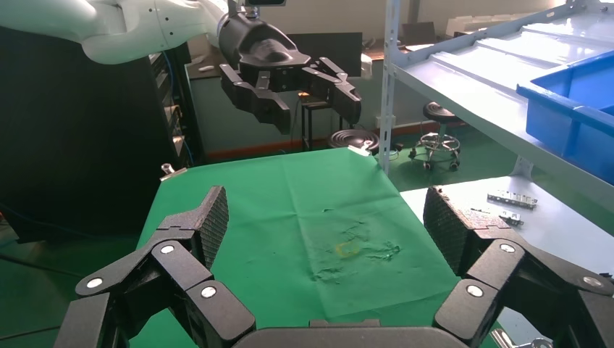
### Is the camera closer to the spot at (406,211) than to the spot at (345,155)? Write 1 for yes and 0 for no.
1

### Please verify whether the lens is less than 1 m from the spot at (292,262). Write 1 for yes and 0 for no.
1

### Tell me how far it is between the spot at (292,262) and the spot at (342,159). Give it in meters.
Around 0.389 m

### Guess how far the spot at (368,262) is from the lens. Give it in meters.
Around 0.574 m

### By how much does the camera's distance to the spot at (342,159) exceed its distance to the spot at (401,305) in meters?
Around 0.386 m

